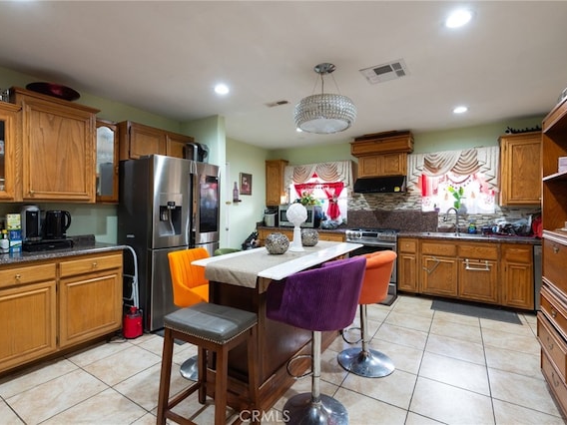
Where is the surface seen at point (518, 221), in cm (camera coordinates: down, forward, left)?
(14, 415, -335)

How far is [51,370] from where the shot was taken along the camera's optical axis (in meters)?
2.26

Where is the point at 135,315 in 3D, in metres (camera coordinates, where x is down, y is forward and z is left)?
(1.03, 2.84, 1.48)

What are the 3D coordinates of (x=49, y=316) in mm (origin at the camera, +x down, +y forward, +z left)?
(852, 2307, 1913)

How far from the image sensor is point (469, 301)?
3.98 m

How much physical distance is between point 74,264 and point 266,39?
2.45 m

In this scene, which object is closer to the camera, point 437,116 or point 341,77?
point 341,77

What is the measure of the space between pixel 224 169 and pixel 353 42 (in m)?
2.36

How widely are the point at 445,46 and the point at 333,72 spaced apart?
2.92 feet

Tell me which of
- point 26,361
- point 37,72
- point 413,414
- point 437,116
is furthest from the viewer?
point 437,116

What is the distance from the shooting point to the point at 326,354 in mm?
2562

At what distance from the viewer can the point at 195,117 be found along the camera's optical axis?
3.98 meters

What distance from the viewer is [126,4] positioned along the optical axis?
70.0 inches

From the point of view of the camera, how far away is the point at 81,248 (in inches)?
103

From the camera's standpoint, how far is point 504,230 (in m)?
4.08

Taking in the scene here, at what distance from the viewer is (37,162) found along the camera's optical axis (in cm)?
246

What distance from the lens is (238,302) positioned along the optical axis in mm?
1871

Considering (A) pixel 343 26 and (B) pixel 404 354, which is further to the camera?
(B) pixel 404 354

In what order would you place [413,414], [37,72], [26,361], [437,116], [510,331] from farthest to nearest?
[437,116]
[510,331]
[37,72]
[26,361]
[413,414]

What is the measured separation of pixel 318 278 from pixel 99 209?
9.43 feet

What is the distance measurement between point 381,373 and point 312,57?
8.58 ft

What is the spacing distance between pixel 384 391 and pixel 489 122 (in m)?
4.08

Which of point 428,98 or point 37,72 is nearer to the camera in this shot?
point 37,72
